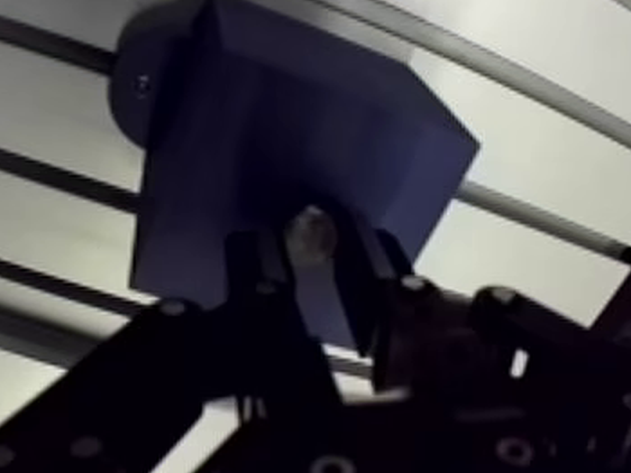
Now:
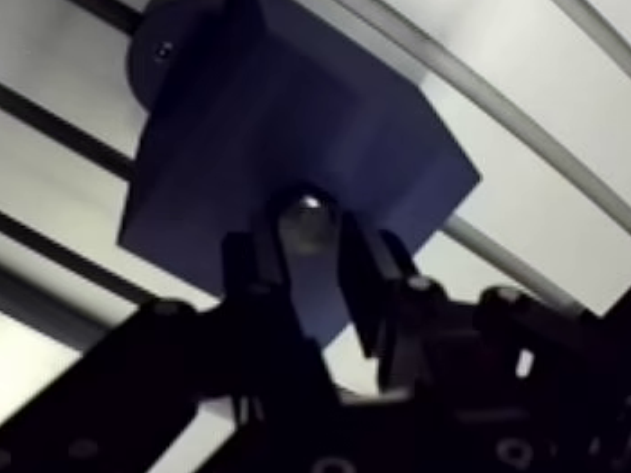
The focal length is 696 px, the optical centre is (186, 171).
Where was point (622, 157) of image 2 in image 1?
out of view
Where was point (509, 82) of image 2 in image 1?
[497, 39]
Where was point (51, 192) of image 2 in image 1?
[66, 239]
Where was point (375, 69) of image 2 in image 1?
[350, 61]
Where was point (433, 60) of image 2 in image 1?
[420, 36]
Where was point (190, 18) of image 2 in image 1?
[158, 48]
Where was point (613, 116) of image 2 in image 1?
[613, 49]
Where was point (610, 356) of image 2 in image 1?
on the gripper
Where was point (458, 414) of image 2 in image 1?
on the gripper
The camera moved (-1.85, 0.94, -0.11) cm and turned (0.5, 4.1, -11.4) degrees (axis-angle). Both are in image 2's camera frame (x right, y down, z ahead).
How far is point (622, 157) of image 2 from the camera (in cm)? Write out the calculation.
Same point in image 1: out of view, so can't triangulate
Depth ≈ 25.2 cm
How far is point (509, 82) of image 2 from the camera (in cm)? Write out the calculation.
Same point in image 1: (497, 39)
Lens distortion: too large to triangulate
Depth ≈ 24.0 cm
